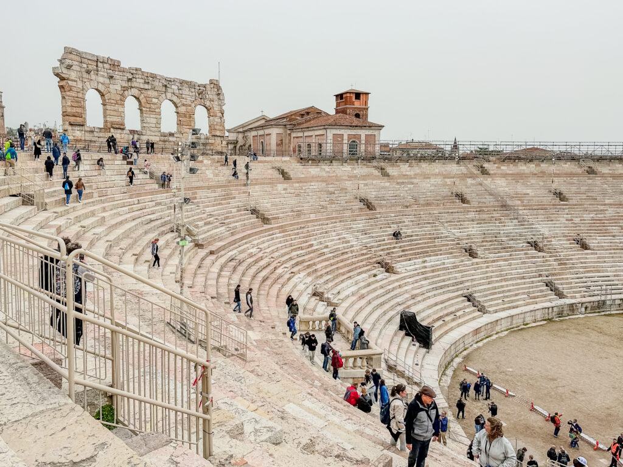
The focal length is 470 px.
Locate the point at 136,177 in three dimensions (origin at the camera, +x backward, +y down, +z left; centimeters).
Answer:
(-2181, -258, 810)

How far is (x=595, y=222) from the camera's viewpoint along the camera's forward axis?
1198 inches

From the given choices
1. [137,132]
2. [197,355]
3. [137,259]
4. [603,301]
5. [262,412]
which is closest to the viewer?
[197,355]

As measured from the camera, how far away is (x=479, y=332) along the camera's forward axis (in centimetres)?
2044

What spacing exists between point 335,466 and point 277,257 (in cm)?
1447

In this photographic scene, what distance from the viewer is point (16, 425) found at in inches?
135

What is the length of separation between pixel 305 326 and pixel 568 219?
76.7ft

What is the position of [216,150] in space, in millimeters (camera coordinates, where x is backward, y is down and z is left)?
(-31953, -5636, 6420)

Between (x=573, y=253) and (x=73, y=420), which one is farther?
(x=573, y=253)

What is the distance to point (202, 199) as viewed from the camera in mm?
22281

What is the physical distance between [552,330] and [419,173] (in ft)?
55.6

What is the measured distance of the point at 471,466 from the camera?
7.30 m

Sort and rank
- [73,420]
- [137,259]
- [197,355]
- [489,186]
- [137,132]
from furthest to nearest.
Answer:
[489,186], [137,132], [137,259], [197,355], [73,420]

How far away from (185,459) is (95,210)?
540 inches

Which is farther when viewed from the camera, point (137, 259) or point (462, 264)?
point (462, 264)

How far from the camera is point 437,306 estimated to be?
827 inches

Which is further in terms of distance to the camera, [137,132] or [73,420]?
[137,132]

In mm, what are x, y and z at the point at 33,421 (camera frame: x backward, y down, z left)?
(-3482, 1388, 2059)

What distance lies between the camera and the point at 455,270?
2412cm

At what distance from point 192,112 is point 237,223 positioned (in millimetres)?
13530

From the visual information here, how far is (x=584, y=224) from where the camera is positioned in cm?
3030

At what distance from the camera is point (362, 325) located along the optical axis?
17406 mm

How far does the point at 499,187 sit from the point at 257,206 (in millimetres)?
19647
